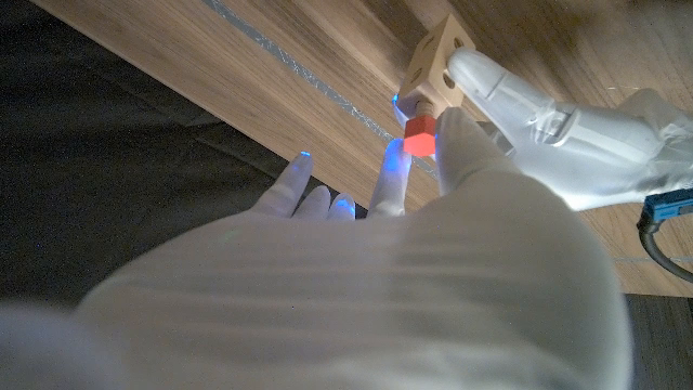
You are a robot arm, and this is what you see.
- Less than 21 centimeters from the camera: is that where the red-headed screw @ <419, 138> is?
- Yes.
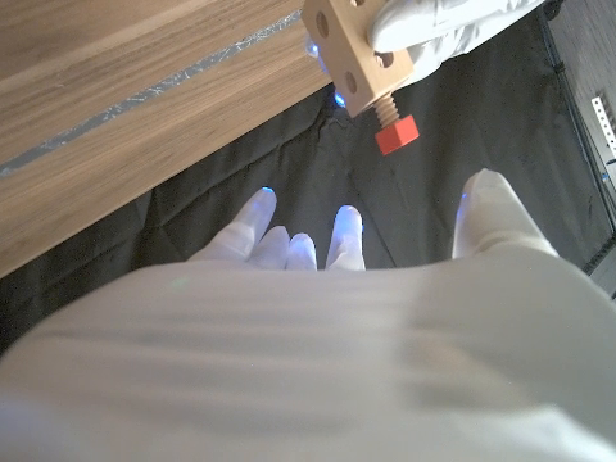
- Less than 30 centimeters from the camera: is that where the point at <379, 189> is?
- No.
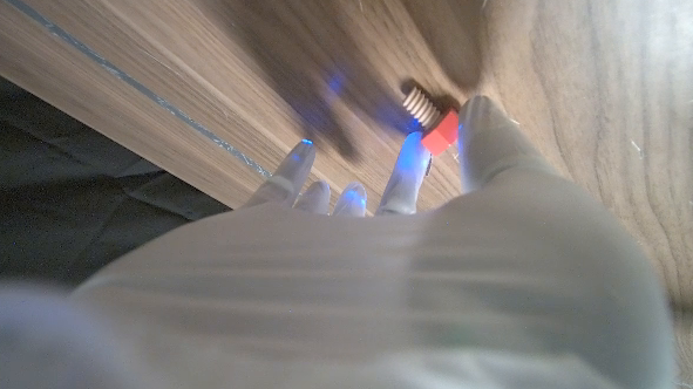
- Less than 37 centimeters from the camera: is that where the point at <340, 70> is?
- Yes.
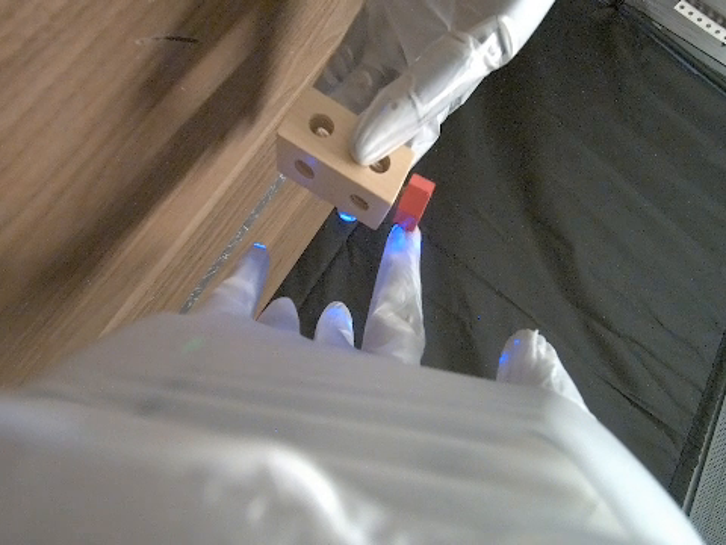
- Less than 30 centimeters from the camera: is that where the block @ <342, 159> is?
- Yes.
